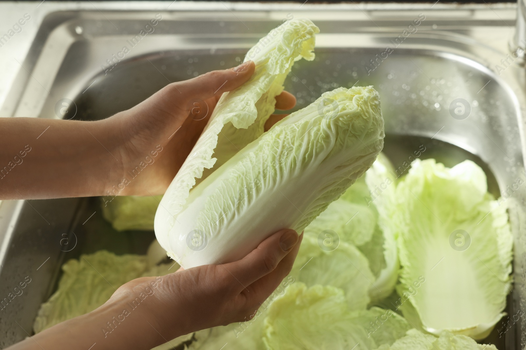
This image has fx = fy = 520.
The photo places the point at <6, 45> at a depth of 74 cm.
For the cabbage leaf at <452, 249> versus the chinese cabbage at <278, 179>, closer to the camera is the chinese cabbage.
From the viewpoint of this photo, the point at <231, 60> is 71 cm away.
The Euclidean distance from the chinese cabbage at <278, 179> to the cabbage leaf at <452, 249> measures 29 cm.
